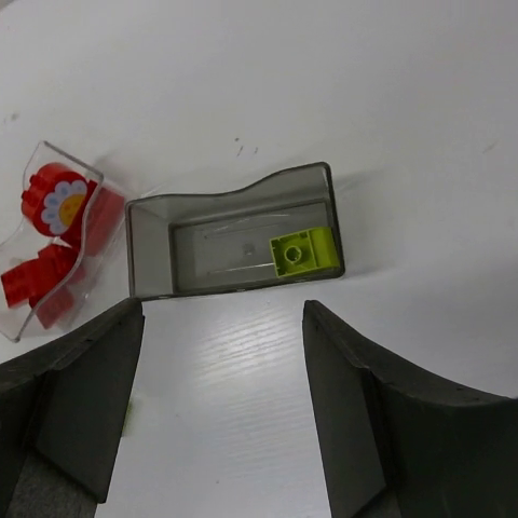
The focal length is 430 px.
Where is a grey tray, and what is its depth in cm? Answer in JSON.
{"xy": [192, 243], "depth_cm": 38.0}
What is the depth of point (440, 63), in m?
0.336
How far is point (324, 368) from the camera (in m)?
0.112
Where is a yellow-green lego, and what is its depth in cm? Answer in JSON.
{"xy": [303, 253], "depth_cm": 33.1}
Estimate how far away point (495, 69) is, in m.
0.323
